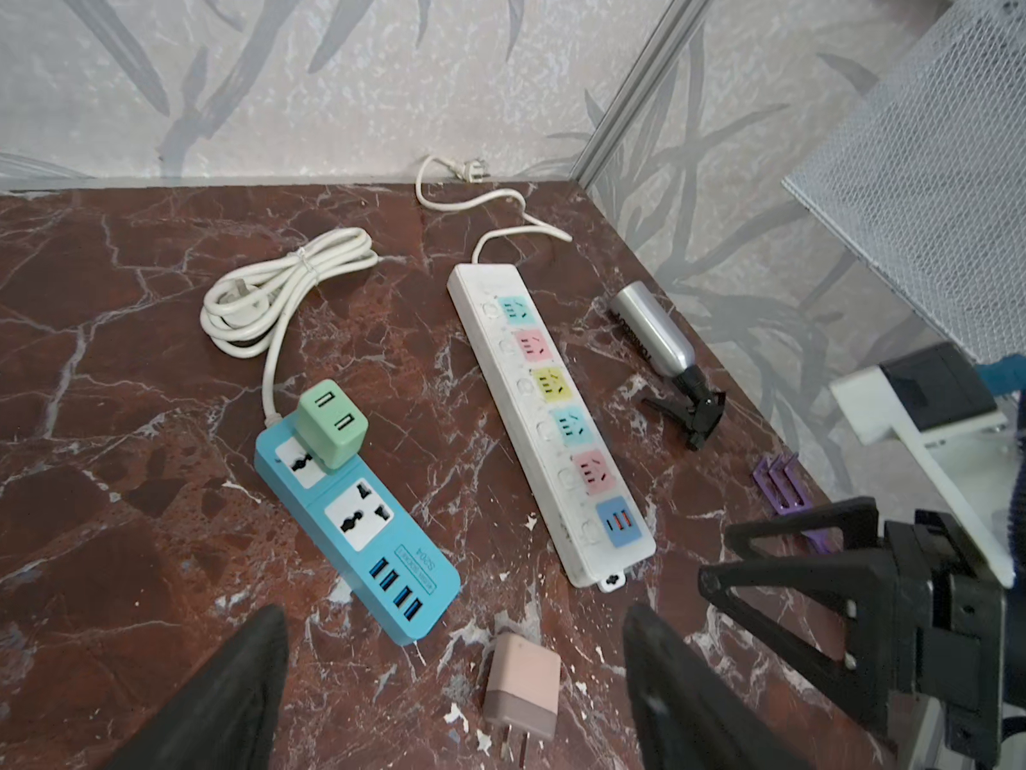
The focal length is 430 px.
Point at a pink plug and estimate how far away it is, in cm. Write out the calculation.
Location: (522, 686)
Endpoints: (486, 694), (557, 708)
Apparent size = √((557 − 486)² + (708 − 694)²) = 72 px
Actual size ≈ 4.6 cm
Distance = focal length × actual size ÷ apparent size = 430 × 4.6 ÷ 72 = 27.5 cm
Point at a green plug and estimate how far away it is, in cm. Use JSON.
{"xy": [331, 425], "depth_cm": 25.7}
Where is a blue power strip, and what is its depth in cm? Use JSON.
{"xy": [357, 533], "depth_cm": 27.7}
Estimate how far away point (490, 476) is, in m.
0.370
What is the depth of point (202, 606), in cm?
25.4
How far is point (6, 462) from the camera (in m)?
0.254
